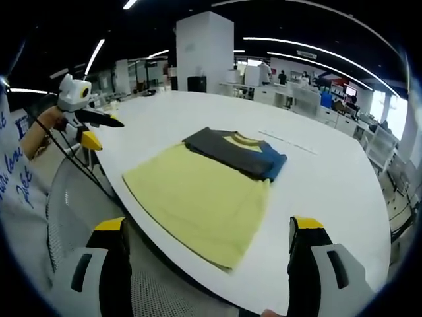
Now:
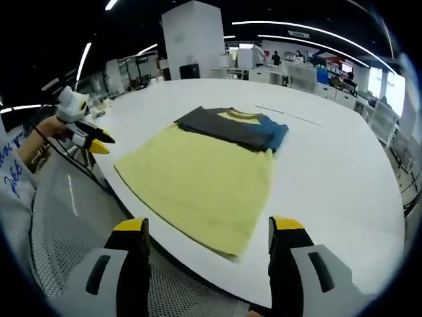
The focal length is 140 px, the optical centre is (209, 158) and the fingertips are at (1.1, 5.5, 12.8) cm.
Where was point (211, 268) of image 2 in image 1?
[210, 277]
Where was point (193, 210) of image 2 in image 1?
[196, 228]
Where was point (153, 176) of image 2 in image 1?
[161, 193]
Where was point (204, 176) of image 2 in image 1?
[208, 198]
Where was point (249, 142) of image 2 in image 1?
[250, 170]
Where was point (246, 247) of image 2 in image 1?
[240, 262]
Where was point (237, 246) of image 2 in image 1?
[232, 260]
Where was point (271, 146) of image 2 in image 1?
[270, 176]
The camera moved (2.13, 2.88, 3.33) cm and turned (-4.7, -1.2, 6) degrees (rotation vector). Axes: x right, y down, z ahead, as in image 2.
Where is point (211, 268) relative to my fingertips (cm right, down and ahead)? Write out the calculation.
Match in image 1: (210, 277)
Lens distortion: too large to triangulate
Depth by eye ≈ 14.3 cm
Right of the camera ≈ 0.4 cm
Down from the camera ≈ 14.6 cm
Offset = (right, down, depth) - fingertips = (0.4, 14.6, 14.3) - (1.1, 5.5, 12.8) = (-0.7, 9.1, 1.5) cm
Would the fingertips close on that exact spot? no
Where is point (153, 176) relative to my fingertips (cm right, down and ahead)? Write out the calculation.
Match in image 1: (161, 193)
Lens distortion: small
Corrected for the turn = (161, 193) rotated by (4.7, 1.2, -6) degrees = (168, 185)
Parallax in x = 168 - 153 = 15 px
Pixels from centre = 168 - 209 = -41 px
Depth = (focal length × move right - pixels from centre × move ahead) / parallax = (140 × 2.13 - (-41) × 3.33) / 15 = (298.2 - (-136.53)) / 15 = 434.73 / 15 = 29.0 cm
Right of the camera ≈ -12.2 cm
Down from the camera ≈ 4.0 cm
Offset = (right, down, depth) - fingertips = (-12.2, 4.0, 29.0) - (1.1, 5.5, 12.8) = (-13.3, -1.5, 16.2) cm
Would the fingertips close on that exact spot? no
